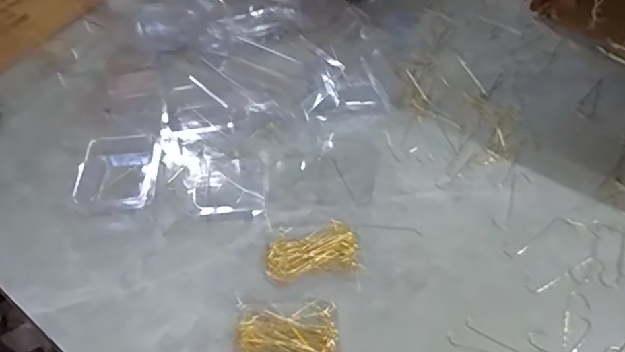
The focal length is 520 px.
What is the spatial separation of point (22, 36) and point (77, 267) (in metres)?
0.323

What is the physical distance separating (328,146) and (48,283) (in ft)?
0.878

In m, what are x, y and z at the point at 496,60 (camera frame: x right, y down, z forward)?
(0.194, -0.122, 0.557)

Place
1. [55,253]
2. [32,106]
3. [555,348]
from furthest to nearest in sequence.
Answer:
[32,106] > [55,253] > [555,348]

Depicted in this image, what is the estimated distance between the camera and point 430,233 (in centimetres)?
42.2

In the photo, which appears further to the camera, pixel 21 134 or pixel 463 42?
pixel 463 42

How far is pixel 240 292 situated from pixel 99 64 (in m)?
0.347

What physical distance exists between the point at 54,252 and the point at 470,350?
0.340 metres

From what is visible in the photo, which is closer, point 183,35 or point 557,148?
point 557,148

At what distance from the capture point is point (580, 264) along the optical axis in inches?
15.65

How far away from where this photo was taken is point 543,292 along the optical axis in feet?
1.265

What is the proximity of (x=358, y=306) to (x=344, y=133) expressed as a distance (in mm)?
178

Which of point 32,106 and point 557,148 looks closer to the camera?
point 557,148

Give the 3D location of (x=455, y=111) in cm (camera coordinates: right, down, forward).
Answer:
(13.7, -6.2, 50.4)

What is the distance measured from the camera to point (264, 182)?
458 millimetres

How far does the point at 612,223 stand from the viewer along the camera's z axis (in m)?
0.421

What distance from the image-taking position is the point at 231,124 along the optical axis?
48.9 centimetres

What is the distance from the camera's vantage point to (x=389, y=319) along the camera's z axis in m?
0.377

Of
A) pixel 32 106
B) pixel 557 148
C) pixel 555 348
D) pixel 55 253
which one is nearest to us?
pixel 555 348

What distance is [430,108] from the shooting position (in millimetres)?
509

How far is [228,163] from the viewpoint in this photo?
469 mm

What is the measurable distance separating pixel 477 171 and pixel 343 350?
0.201 metres

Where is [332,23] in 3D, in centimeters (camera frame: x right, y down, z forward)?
(2.2, -17.3, 58.8)
